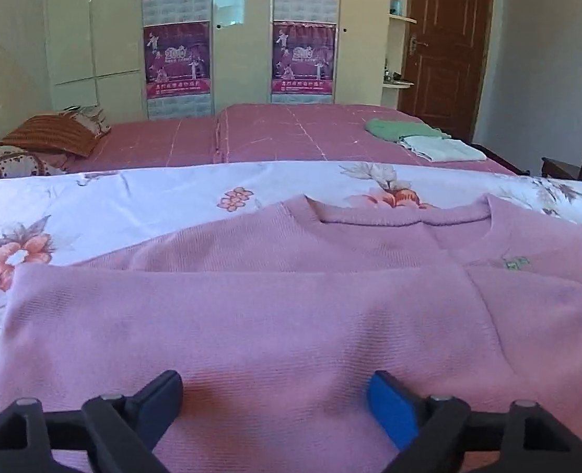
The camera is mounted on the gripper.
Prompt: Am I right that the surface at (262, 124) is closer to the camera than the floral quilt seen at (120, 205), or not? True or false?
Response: False

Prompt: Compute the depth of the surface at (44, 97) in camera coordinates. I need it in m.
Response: About 1.784 meters.

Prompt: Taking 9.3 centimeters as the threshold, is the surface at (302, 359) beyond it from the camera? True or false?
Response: True

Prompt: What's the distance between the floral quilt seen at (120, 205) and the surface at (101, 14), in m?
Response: Estimated: 2.170 meters.

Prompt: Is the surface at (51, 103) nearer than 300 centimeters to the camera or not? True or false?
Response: True

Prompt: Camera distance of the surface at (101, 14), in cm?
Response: 177.3 centimeters or so.

